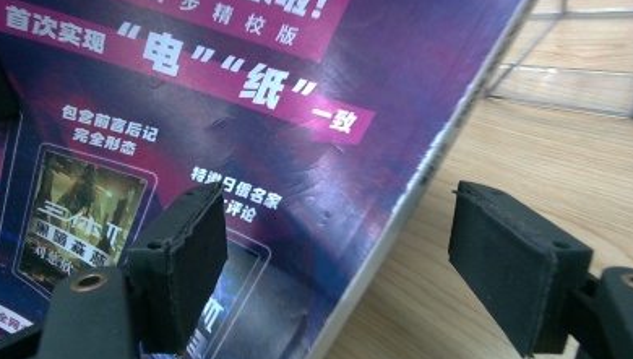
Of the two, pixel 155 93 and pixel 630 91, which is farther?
pixel 630 91

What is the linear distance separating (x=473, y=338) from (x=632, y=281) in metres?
0.100

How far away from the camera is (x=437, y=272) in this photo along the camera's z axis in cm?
16.6

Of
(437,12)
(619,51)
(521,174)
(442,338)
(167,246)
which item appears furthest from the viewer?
(619,51)

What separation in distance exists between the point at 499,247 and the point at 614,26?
270mm

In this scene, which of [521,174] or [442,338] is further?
[521,174]

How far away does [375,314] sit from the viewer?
162 millimetres

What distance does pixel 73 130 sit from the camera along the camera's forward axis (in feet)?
0.412

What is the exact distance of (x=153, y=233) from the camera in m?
0.068

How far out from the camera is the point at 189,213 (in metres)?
0.076

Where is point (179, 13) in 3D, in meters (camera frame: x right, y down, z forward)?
(-0.048, -0.057, 0.121)

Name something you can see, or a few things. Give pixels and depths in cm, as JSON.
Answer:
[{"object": "cover", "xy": [234, 109], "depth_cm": 12.3}]

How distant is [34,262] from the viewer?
0.132 m

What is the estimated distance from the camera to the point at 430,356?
0.142 metres

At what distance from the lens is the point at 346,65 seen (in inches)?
4.61

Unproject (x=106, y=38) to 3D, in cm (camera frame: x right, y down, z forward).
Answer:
(-7.4, -5.0, 12.3)

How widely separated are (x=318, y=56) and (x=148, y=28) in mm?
61

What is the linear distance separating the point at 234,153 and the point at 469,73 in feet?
0.265
